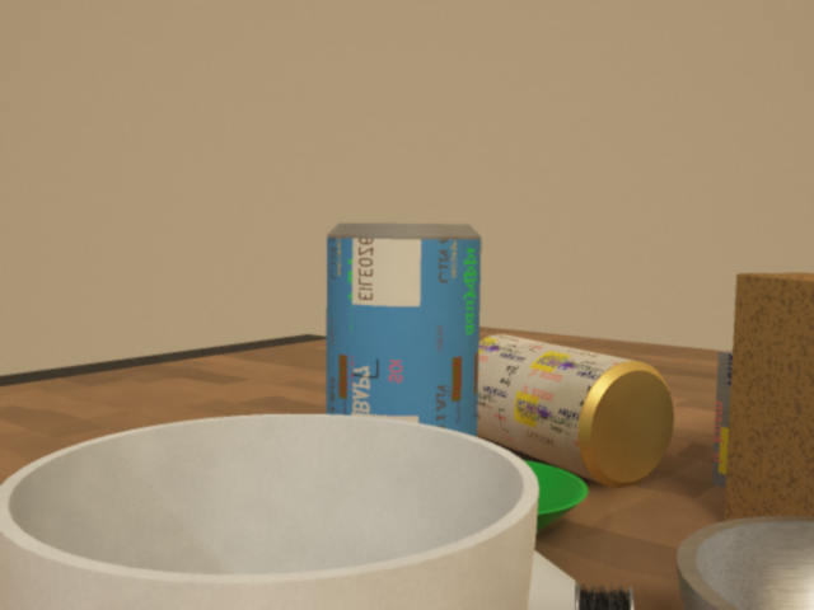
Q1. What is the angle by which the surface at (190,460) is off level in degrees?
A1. 87

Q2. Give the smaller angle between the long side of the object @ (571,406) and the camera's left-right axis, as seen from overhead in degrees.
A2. 60

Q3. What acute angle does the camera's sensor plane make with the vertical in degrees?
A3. 5

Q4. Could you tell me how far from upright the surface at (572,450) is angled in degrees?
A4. 20

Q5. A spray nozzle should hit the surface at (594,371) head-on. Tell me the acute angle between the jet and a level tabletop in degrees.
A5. 58

